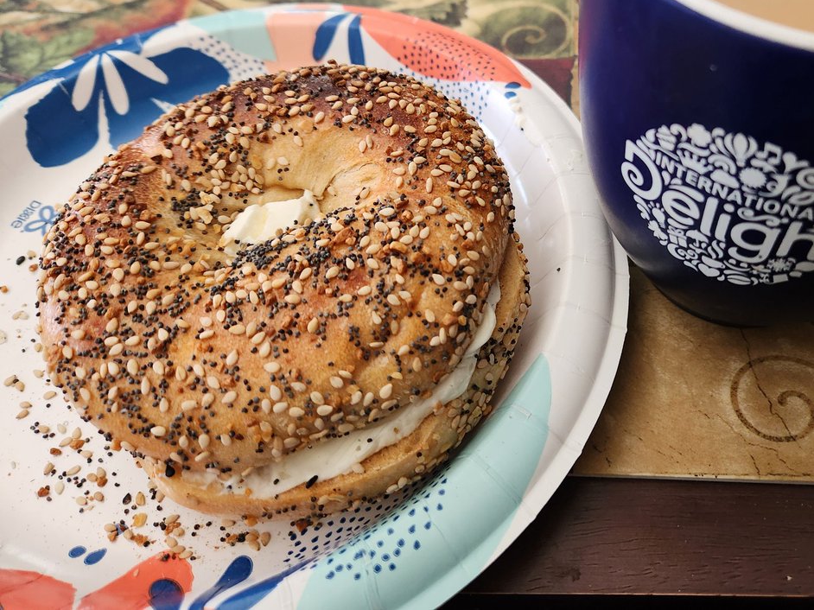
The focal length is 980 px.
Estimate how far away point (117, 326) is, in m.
0.20
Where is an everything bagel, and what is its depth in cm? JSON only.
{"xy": [287, 289], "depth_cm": 20.2}
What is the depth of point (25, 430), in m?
0.22
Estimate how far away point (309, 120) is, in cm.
23.6
